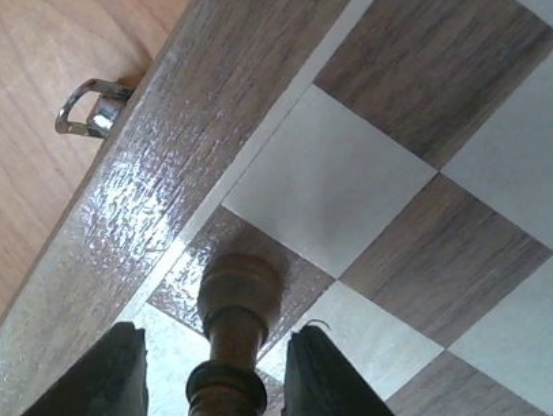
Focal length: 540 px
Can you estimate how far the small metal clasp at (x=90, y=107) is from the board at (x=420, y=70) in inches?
My estimate is 2.7 inches.

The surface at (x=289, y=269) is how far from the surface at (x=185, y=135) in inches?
Somewhere around 1.4 inches.

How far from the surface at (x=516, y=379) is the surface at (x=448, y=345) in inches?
I'd say 0.7 inches.

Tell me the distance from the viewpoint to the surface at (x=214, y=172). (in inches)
Roughly 4.1 inches from the viewpoint.

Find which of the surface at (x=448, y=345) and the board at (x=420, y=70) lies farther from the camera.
It's the surface at (x=448, y=345).

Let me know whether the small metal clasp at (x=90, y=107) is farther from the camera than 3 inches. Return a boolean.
True

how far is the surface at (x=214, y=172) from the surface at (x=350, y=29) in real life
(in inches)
Around 1.5 inches, point to point.

